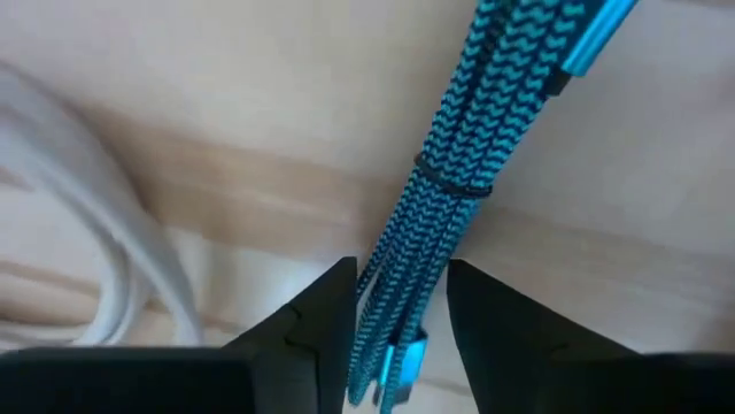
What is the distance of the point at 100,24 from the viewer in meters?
0.100

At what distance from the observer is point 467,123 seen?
0.274 feet

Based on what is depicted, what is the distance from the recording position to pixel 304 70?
0.099 m

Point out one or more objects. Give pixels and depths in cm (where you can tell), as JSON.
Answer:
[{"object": "blue braided USB cable", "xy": [442, 219]}, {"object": "stretch", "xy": [401, 282], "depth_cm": 10.7}]

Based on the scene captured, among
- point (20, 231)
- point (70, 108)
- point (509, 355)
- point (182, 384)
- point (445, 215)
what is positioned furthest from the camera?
point (20, 231)

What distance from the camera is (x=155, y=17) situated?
97 mm

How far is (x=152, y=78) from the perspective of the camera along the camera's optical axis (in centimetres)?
10.7

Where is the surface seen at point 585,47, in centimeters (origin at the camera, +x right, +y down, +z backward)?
(4.1, -3.1, -7.2)

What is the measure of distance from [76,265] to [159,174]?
6.3 cm

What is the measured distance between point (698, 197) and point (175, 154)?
0.155 meters

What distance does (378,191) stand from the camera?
11.7 centimetres

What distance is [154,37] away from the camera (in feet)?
0.329

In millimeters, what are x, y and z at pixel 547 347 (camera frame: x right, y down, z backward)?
(29, 22, -60)

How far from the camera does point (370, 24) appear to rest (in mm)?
90

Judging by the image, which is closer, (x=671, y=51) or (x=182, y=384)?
(x=182, y=384)

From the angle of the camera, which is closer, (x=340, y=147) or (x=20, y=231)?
(x=340, y=147)

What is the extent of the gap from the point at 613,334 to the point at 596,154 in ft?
0.247

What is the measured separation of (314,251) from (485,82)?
0.275 feet
